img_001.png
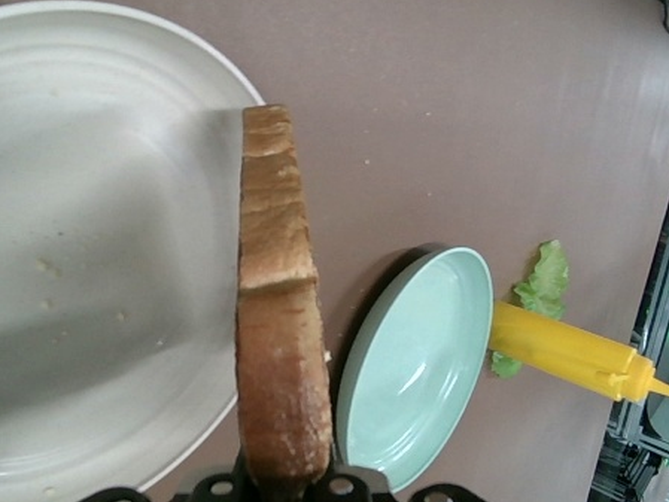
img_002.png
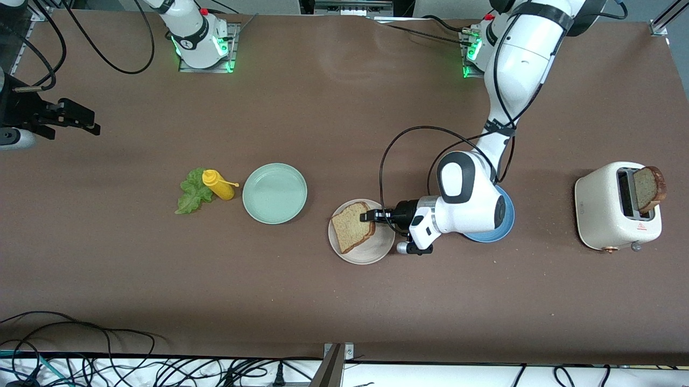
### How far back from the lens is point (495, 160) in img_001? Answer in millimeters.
519 millimeters

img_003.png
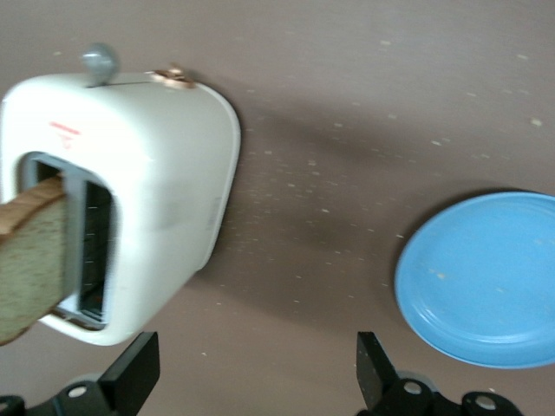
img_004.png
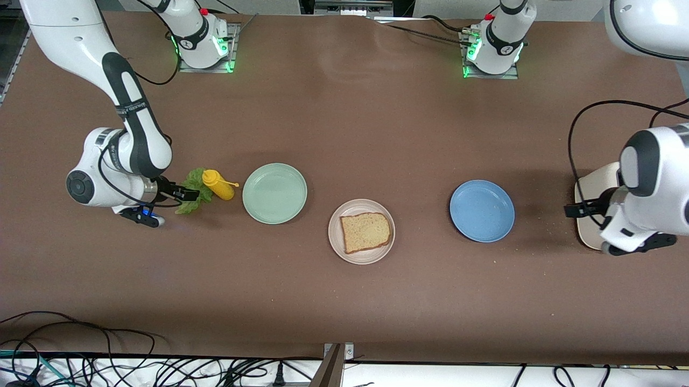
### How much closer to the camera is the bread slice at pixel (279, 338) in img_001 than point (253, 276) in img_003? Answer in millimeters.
306 millimeters

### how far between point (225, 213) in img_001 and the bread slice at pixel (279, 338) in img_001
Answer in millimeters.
162 millimeters

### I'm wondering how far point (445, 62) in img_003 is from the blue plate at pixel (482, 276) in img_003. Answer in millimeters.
217 millimeters

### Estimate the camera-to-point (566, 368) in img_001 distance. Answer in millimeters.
520 millimeters

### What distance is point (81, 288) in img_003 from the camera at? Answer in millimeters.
280 millimeters

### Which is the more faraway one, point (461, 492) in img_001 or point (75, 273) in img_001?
point (75, 273) in img_001

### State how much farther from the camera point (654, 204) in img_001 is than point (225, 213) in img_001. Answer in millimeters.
900 millimeters

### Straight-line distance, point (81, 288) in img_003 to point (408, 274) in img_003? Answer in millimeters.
314 millimeters

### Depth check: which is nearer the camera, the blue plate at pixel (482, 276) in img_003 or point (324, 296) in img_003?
the blue plate at pixel (482, 276) in img_003

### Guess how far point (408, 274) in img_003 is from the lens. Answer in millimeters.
358 millimeters

